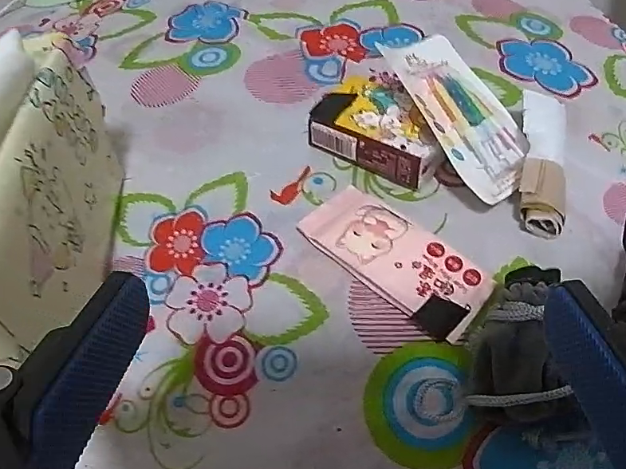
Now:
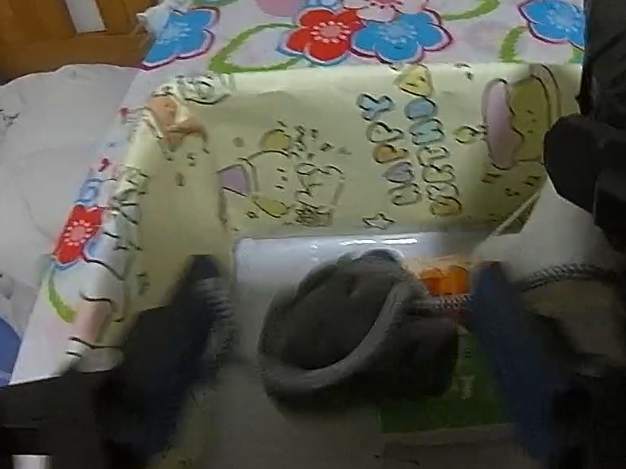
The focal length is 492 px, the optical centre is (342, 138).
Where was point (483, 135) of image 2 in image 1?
out of view
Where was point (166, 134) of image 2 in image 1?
out of view
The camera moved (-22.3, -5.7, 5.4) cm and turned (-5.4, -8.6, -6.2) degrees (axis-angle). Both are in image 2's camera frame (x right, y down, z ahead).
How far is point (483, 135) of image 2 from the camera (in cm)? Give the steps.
Same point in image 1: out of view, so can't triangulate
Depth by eye ≈ 17.6 cm
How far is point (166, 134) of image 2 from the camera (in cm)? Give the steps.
Same point in image 1: out of view, so can't triangulate
Depth by eye ≈ 15.4 cm
